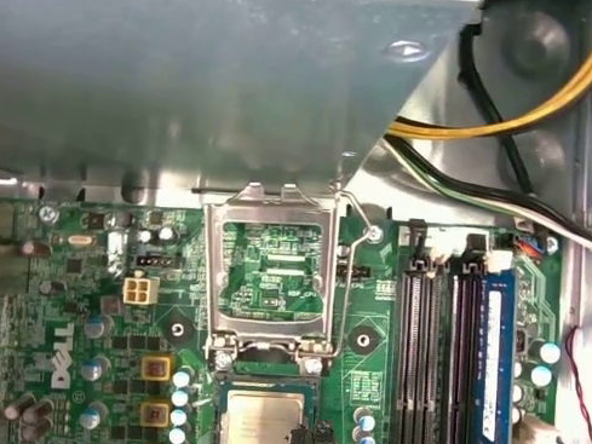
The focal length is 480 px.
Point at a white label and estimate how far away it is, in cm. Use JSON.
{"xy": [494, 298], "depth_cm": 17.6}
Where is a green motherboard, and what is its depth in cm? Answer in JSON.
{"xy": [109, 316], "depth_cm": 19.4}
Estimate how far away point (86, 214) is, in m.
0.196
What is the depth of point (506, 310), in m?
0.167
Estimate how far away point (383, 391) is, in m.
0.195
